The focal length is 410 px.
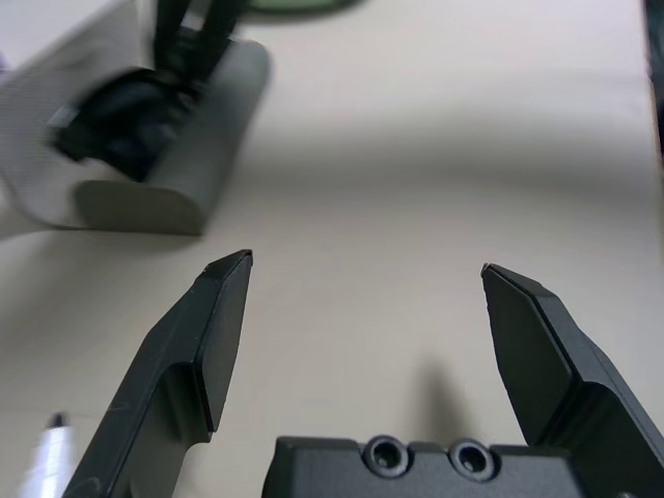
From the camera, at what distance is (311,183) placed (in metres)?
0.21

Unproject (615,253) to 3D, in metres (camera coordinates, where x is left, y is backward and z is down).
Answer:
(-0.125, -0.178, 0.001)

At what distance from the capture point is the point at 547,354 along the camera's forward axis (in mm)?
88

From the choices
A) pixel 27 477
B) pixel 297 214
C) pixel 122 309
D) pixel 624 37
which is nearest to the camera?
pixel 27 477

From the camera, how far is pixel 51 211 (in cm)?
19.0

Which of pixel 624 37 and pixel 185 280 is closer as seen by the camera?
pixel 185 280

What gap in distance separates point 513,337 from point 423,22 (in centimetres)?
34.4

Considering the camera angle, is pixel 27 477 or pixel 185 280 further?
pixel 185 280

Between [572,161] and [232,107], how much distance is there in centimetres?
18.8

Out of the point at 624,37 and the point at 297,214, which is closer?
the point at 297,214

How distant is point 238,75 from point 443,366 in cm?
19.6

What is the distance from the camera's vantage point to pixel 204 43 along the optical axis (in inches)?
8.08

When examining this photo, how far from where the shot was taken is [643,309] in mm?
158

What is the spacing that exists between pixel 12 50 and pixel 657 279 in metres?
0.46

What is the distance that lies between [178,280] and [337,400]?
0.08 meters

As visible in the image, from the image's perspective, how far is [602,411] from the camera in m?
0.08

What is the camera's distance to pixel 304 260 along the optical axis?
0.18m

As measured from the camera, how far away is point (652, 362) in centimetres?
14.3

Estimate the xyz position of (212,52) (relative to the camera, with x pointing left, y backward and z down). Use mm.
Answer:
(62, -210, -103)

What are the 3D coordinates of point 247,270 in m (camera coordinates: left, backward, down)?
(0.025, -0.120, 0.006)

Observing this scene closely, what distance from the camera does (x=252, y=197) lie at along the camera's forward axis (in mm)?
204

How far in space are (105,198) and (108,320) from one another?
5.2cm

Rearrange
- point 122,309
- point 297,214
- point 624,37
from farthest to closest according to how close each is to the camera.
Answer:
point 624,37 > point 297,214 > point 122,309
